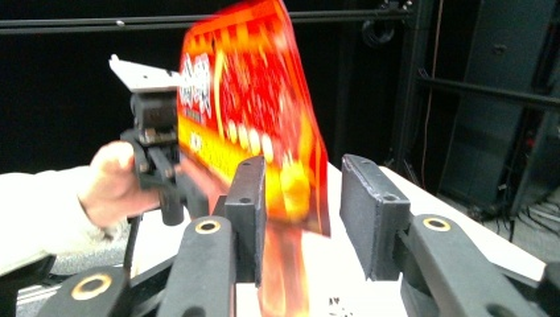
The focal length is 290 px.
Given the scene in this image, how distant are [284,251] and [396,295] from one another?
32.0 centimetres

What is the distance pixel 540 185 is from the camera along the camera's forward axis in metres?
1.48

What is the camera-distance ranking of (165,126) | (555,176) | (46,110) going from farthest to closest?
(555,176), (46,110), (165,126)

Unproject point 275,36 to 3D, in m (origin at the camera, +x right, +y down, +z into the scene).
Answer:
(-0.002, -0.046, 0.109)

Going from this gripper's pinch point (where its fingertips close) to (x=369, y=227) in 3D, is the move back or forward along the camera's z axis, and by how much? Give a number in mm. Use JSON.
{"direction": "back", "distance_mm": 35}

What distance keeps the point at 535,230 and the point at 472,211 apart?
0.936ft

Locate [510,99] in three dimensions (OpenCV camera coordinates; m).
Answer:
(0.808, -0.205, 0.996)

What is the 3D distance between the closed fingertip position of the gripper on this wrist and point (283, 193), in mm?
12

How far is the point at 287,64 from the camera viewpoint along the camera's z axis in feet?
0.35

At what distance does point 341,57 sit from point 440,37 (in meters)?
0.44

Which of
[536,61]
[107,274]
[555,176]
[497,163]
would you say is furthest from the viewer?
[555,176]

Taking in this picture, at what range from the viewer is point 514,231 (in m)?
1.46

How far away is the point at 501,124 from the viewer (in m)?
1.34

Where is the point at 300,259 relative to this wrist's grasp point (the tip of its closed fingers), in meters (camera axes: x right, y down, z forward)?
(0.000, 0.037, 0.011)

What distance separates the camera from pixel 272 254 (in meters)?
0.13

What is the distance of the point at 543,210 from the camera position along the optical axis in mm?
1567

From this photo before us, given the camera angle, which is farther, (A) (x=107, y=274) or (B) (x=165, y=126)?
(B) (x=165, y=126)

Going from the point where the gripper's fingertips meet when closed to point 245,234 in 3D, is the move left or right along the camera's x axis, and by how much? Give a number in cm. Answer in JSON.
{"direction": "left", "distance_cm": 1.8}

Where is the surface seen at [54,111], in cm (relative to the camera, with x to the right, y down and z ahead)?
(-82.7, -17.2, 104.8)

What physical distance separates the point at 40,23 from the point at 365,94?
1342mm

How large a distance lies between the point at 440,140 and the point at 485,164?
0.25 metres

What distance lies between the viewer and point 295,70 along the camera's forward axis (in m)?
0.10

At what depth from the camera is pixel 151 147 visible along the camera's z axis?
0.26m

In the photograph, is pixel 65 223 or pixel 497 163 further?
pixel 497 163

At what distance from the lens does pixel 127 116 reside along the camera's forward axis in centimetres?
113.9

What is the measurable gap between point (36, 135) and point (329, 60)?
48.44 inches

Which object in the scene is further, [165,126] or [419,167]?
[419,167]
